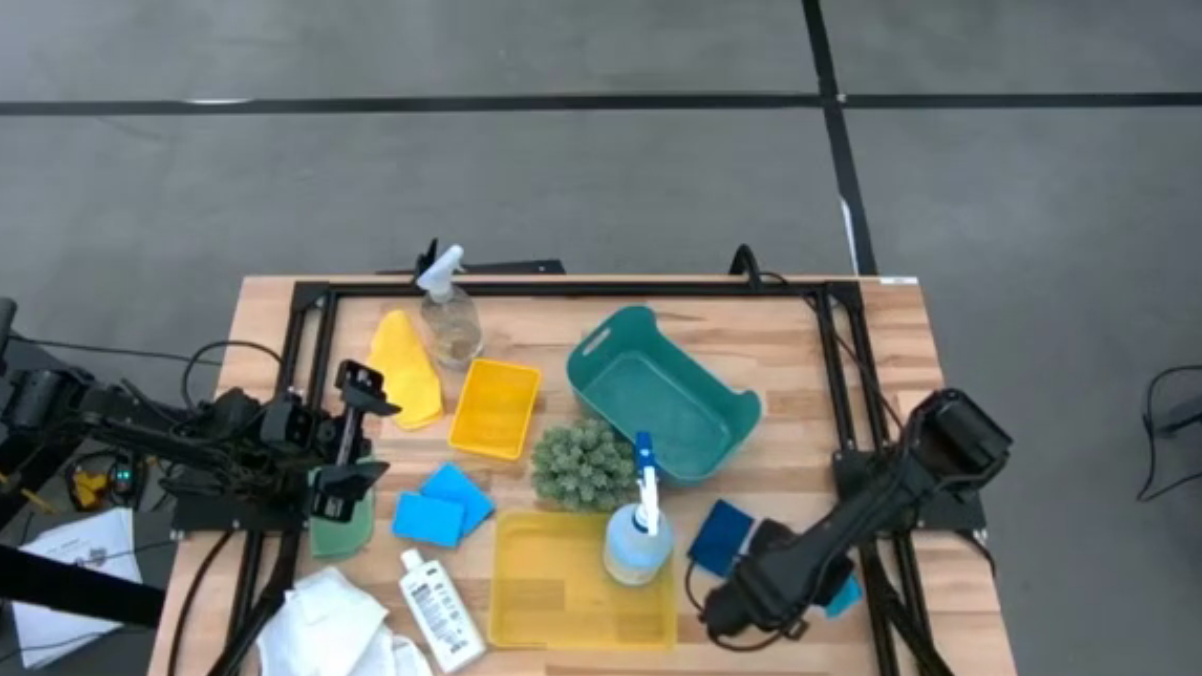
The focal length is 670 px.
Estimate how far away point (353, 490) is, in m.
0.740
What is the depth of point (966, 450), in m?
0.651
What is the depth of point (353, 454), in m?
0.768
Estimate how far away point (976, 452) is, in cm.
64.5
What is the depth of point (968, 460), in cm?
65.2
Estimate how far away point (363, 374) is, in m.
0.784
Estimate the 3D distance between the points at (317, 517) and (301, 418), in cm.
10.8
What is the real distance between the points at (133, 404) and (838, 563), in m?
0.862
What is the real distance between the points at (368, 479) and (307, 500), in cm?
6.5
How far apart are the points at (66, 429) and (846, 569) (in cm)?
93.8
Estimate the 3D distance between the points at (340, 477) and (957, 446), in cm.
63.0
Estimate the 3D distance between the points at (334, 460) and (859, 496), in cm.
55.5
